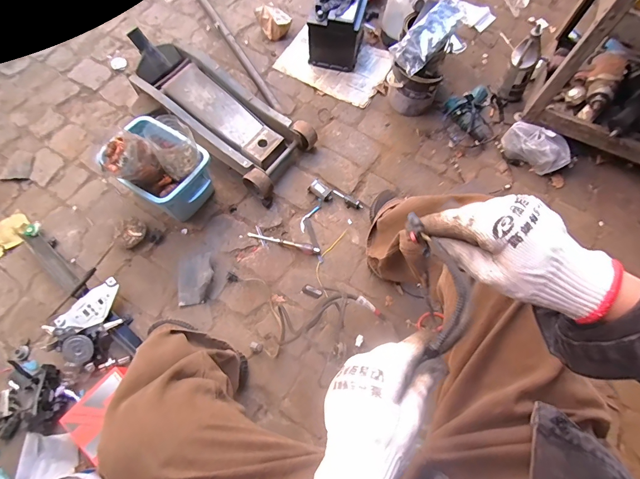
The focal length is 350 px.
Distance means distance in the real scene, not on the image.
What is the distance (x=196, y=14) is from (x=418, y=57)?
0.844 m

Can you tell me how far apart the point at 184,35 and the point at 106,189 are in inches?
25.13

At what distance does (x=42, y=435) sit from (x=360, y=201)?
96.6 cm

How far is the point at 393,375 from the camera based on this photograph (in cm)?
29.2

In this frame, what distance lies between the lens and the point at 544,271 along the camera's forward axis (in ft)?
0.867

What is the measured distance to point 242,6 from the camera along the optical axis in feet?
4.137

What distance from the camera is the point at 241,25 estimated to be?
1.230 m

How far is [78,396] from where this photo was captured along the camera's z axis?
846 millimetres

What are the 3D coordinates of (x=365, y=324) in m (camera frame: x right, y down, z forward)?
(0.118, 0.222, 0.901)

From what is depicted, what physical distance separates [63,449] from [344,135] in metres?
1.092

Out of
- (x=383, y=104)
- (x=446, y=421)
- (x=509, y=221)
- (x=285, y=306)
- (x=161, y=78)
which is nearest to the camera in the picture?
(x=509, y=221)

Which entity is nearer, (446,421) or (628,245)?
(446,421)

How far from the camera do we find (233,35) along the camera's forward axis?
3.993 feet

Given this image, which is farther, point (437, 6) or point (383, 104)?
point (383, 104)

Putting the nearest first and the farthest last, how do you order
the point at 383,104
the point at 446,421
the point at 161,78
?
1. the point at 446,421
2. the point at 161,78
3. the point at 383,104

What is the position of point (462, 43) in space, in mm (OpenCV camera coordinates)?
(501, -689, 1217)

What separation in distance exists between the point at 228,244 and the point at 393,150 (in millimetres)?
583

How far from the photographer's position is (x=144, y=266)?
0.953 m

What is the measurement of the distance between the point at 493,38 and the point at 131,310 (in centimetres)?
145.6

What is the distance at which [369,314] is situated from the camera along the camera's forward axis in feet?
2.980

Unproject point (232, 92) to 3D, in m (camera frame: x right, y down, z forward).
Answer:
(-0.263, -0.445, 1.048)

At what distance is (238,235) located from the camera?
0.989m
